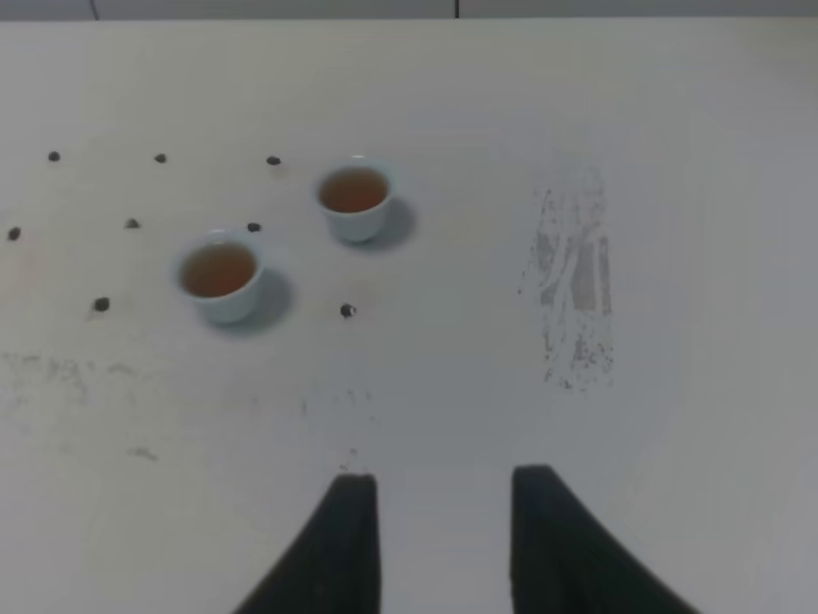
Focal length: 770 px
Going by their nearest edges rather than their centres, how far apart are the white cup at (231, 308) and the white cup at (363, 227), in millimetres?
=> 48
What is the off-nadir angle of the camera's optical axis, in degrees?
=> 40
